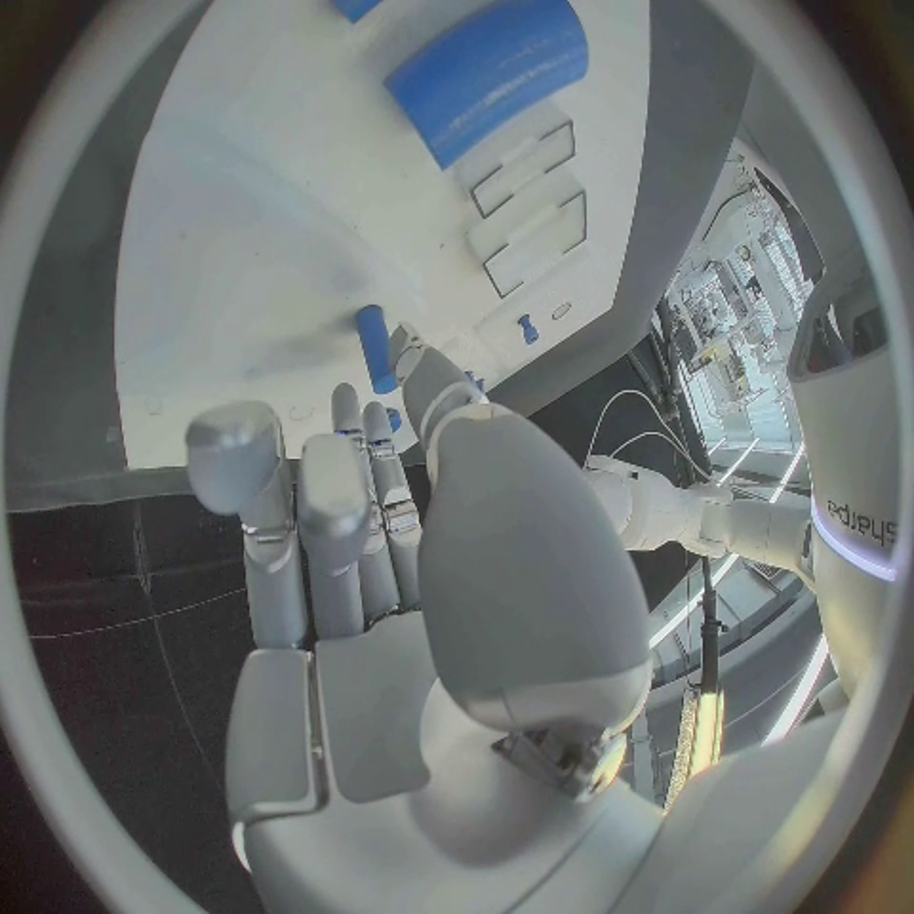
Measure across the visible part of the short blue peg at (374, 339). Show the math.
Real span ≈ 4.4 cm
Opposite edges: (367, 307), (386, 393)
Span in pixels = √((386 − 367)² + (393 − 307)²) = 88 px
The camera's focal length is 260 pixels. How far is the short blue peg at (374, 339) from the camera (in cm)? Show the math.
Depth = focal length × real span / span in pixels = 260 × 4.4 / 88 = 13.0 cm
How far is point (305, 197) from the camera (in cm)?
7.5
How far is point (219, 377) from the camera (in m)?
0.122
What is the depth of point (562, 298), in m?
0.222
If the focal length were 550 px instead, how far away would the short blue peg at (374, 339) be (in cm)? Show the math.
Depth = focal length × real span / span in pixels = 550 × 4.4 / 88 = 27.5 cm
